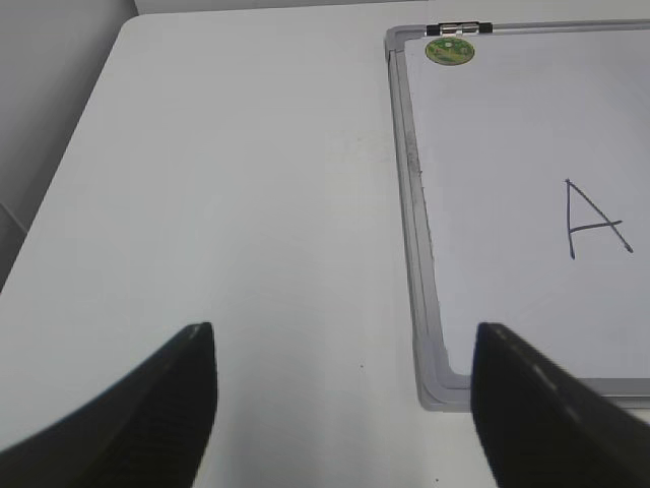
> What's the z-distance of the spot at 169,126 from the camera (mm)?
541 millimetres or so.
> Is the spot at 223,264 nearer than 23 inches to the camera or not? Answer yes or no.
Yes
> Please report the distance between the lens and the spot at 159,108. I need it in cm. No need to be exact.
That's 56 centimetres.
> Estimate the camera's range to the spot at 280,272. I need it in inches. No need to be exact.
About 16 inches from the camera.
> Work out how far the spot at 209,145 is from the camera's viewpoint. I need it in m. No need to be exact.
0.52 metres, roughly.
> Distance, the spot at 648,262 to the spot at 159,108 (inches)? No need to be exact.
About 20 inches, straight-line.
